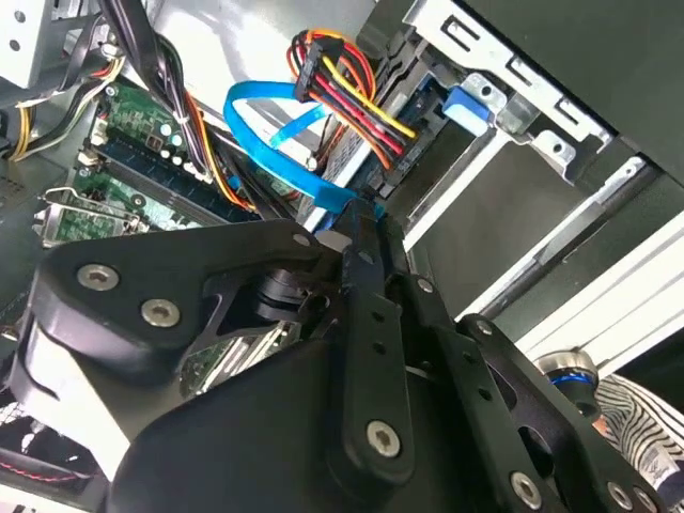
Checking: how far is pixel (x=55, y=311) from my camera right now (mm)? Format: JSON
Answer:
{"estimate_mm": 65}
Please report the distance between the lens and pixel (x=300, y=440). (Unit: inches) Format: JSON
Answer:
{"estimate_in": 2.5}
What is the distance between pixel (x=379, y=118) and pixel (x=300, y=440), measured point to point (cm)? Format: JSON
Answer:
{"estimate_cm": 12.3}
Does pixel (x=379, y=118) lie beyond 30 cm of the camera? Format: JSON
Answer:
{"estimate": false}
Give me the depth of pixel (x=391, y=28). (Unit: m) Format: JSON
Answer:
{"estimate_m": 0.128}
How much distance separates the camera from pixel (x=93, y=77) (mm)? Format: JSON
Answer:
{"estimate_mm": 267}
